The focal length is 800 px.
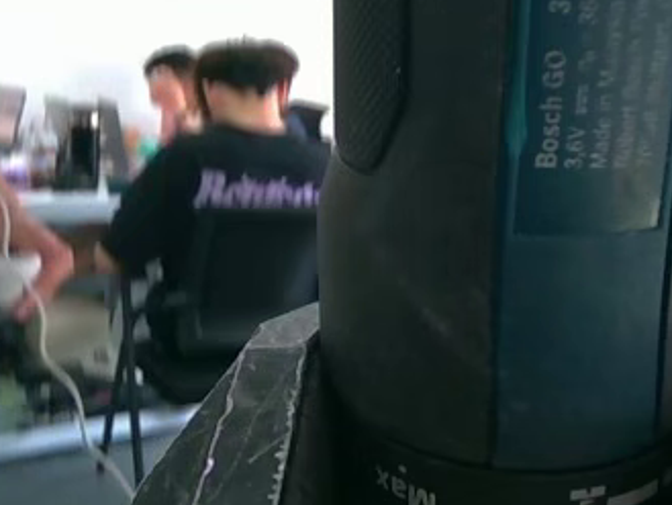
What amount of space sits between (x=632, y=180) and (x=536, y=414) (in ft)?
0.070

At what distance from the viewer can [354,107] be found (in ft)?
0.222

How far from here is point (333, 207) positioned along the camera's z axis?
7.4cm

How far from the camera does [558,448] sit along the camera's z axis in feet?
0.222

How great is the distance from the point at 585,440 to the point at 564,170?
24mm

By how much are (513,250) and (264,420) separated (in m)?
0.026

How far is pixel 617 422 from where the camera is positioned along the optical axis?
0.067m

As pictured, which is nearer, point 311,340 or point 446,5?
point 446,5

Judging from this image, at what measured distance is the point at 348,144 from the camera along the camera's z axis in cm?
6.9

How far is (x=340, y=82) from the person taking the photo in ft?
0.226

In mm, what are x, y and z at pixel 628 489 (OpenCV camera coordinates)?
(27, 22, 71)

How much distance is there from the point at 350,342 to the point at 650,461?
0.030 meters

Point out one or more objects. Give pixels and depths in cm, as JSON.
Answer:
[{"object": "electric screwdriver", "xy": [530, 160], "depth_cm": 6.0}]

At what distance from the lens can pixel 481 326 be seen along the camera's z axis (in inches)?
2.56

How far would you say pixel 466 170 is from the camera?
0.062m

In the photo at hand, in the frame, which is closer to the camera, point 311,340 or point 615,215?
point 615,215

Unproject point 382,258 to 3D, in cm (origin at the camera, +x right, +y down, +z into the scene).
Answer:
(0.4, 0.1, 6.9)
